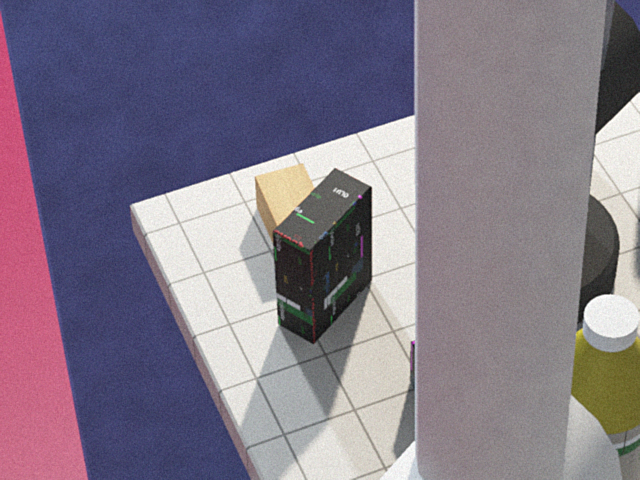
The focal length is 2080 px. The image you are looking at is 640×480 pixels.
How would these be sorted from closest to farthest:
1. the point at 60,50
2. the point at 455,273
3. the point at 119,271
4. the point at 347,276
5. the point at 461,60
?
the point at 461,60 < the point at 455,273 < the point at 347,276 < the point at 60,50 < the point at 119,271

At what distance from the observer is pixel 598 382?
115.6 centimetres

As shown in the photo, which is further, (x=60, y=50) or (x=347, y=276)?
(x=60, y=50)

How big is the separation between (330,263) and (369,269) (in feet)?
0.21

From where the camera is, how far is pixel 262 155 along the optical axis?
190.6cm

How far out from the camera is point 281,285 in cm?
132.4

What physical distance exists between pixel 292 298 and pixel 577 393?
235 millimetres

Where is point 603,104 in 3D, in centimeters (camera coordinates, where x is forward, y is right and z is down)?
(122.8, 16.7, -8.0)

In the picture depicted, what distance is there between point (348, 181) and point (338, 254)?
0.05 m

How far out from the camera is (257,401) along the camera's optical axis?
4.330 feet

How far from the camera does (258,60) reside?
5.954ft

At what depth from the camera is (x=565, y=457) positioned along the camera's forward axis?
1106 millimetres

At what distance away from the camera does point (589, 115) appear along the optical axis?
0.89 meters

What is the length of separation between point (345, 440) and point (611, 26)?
304 mm

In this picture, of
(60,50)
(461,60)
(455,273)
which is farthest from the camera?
(60,50)

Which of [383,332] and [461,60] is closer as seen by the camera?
[461,60]

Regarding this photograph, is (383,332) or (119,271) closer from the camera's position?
(383,332)

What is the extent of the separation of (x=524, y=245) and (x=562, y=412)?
15.3cm

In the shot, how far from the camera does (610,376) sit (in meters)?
1.15

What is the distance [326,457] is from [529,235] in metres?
0.41

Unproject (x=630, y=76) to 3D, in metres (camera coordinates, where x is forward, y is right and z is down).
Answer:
(1.241, 0.185, -0.098)

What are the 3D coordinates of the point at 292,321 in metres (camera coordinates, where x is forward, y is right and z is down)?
(1.345, -0.018, 0.053)

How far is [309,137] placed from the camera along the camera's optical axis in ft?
6.28
